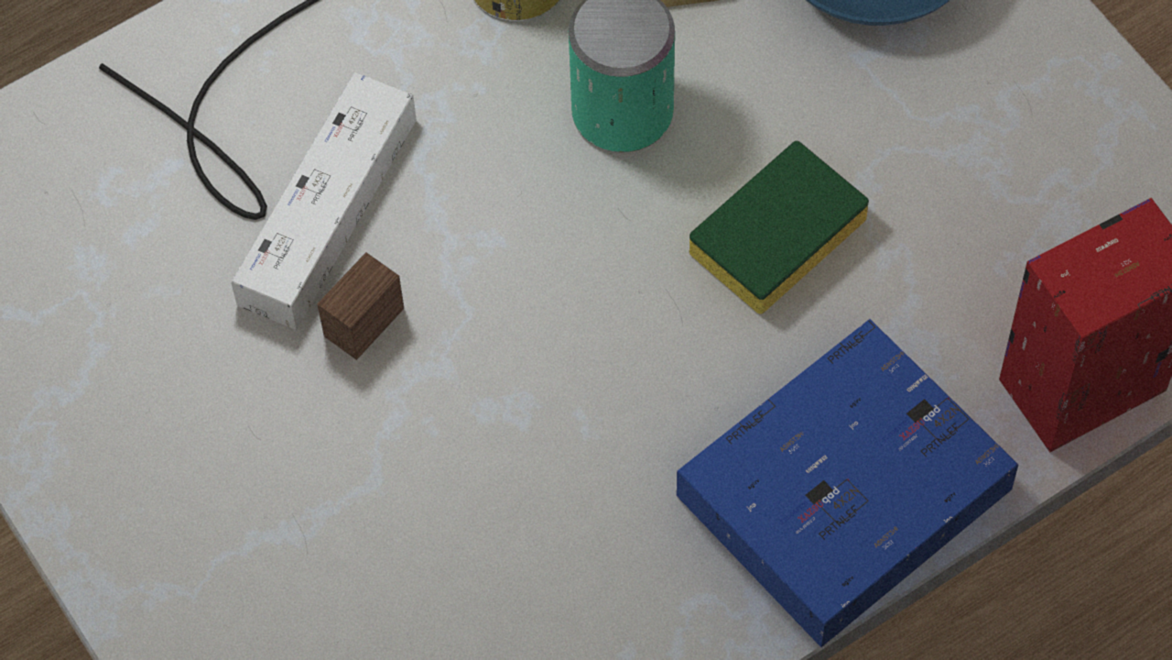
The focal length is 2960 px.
[request] Range to the can located at <622, 72>?
[reply] 2.04 m
[request] please estimate depth for the block located at <361, 305>
[reply] 2.03 m
[request] Which one is more in the foreground, the spot at pixel <270, 301> or the spot at pixel <1147, 567>?
[reply] the spot at pixel <270, 301>
[request] depth of the box located at <1093, 326>
[reply] 1.87 m
[request] the depth at the spot at pixel <989, 615>?
[reply] 2.88 m
